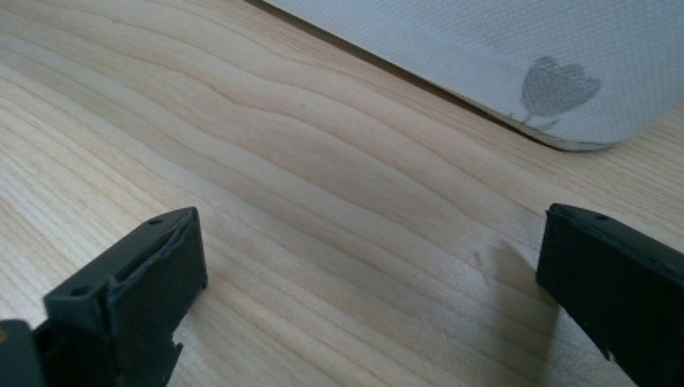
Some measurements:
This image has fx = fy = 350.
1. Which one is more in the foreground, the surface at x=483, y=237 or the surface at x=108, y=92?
That would be the surface at x=483, y=237.
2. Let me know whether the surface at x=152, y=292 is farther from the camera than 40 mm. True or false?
True.
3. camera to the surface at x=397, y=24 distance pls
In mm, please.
Maybe 112 mm.
